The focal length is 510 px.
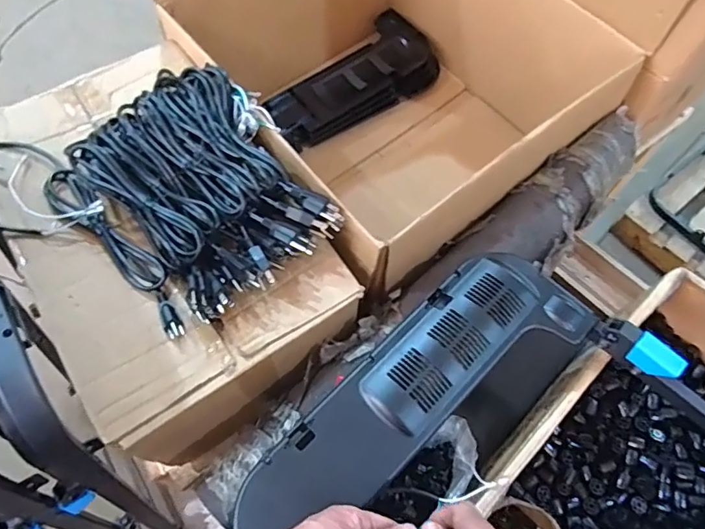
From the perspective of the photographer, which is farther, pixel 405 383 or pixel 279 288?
pixel 279 288

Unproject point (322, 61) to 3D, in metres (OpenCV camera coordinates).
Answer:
(-0.070, -0.440, 1.110)

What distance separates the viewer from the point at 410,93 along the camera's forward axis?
105.9cm

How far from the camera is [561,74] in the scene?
36.75 inches

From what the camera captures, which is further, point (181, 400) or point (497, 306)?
point (497, 306)

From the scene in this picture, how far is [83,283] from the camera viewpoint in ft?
2.077

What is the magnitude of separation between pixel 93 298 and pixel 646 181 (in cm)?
171.3

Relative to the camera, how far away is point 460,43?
41.98 inches

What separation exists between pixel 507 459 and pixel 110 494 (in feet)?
1.611

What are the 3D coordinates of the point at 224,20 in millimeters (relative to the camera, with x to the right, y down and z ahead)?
(-237, -444, 927)

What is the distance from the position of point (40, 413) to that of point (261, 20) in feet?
2.654

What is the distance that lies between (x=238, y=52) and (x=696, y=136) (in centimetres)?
177.1

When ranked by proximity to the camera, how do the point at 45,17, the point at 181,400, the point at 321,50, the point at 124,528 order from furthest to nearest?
the point at 45,17 → the point at 321,50 → the point at 124,528 → the point at 181,400

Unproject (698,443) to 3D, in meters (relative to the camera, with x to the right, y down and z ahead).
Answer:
(0.487, 0.254, 0.743)

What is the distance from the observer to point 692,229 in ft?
5.296

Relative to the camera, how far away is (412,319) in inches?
24.68

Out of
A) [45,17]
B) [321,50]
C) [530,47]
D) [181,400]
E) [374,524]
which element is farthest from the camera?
[45,17]

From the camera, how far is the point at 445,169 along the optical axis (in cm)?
101.5

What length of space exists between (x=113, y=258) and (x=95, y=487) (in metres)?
0.278

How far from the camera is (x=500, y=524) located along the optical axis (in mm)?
698

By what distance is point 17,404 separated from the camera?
0.449 meters

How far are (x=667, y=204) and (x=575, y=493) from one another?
130.0 centimetres

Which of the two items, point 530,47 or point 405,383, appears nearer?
point 405,383
